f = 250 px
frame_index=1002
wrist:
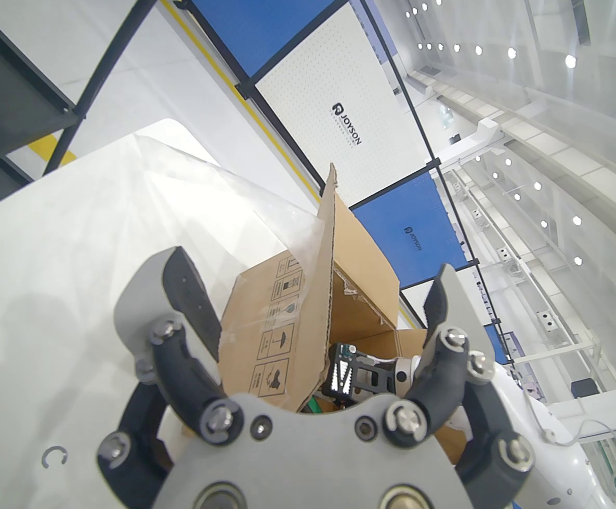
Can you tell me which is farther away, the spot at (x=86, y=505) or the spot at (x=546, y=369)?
The spot at (x=546, y=369).

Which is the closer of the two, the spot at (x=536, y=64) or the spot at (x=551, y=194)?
The spot at (x=536, y=64).

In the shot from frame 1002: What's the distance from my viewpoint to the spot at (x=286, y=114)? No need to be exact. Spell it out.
Two hundred fifteen centimetres.

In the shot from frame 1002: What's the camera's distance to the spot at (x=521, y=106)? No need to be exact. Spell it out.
Four hundred sixty centimetres.

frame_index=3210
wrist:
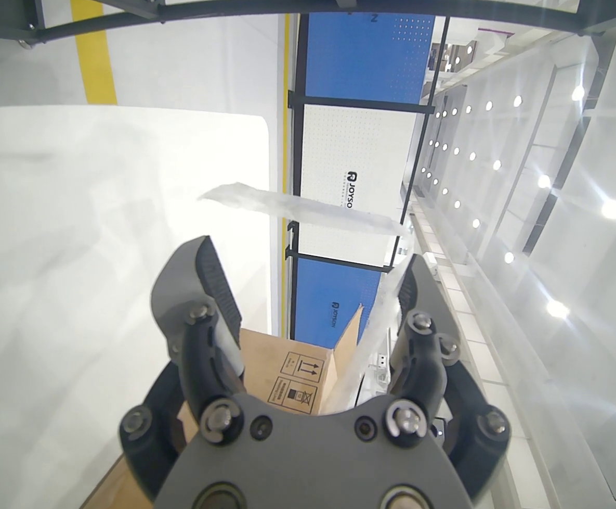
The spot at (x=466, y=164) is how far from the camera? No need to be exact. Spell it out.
Five hundred fifty-five centimetres.

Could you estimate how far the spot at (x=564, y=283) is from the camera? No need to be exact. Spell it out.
Three hundred forty centimetres.

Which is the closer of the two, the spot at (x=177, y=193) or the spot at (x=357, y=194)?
The spot at (x=177, y=193).

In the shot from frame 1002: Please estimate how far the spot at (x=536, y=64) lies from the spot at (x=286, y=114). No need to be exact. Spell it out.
Four hundred ninety-six centimetres.

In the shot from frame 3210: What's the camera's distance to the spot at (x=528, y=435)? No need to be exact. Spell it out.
Three hundred sixty-eight centimetres.

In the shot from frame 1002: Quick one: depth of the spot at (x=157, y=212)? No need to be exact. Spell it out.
Thirty-five centimetres.

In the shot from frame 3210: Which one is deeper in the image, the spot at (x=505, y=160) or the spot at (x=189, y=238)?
The spot at (x=505, y=160).

